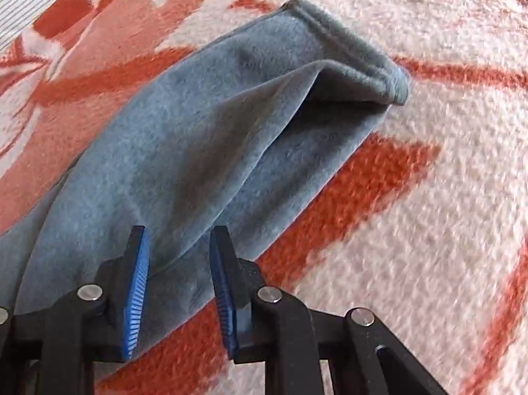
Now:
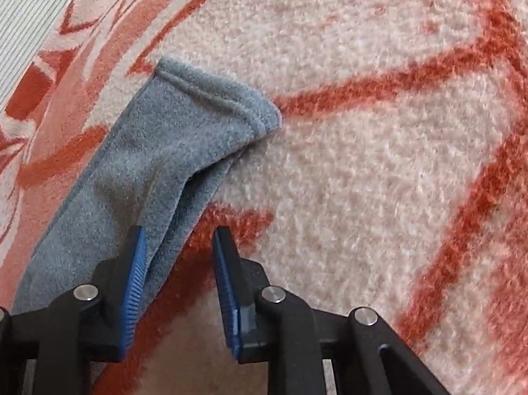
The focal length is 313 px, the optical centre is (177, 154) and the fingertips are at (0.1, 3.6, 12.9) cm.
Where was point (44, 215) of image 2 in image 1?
[81, 133]
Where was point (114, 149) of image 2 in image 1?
[223, 64]
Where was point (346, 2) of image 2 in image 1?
[471, 15]
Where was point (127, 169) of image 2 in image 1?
[240, 83]
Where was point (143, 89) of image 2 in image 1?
[267, 17]
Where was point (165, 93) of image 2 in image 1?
[296, 27]
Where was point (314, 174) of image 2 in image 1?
[469, 122]
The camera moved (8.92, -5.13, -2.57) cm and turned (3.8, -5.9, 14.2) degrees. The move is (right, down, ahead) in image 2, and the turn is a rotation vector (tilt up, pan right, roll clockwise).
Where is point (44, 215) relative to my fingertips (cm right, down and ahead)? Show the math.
Same point in image 1: (81, 133)
Lens distortion: too large to triangulate
Depth ≈ 33.2 cm
Right of the camera ≈ -15.3 cm
Down from the camera ≈ 7.1 cm
From the fingertips = (right, down, depth) - fingertips = (-15.3, 7.1, 33.2) - (0.1, 3.6, 12.9) = (-15.4, 3.5, 20.3) cm
Between the fingers? no
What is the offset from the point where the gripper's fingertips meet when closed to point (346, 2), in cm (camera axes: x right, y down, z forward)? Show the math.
Same point in image 1: (471, 15)
Lens distortion: too large to triangulate
Depth ≈ 13.1 cm
Right of the camera ≈ 8.8 cm
Down from the camera ≈ -7.9 cm
From the fingertips = (right, down, depth) - fingertips = (8.8, -7.9, 13.1) - (0.1, 3.6, 12.9) = (8.7, -11.5, 0.2) cm
Between the fingers? no
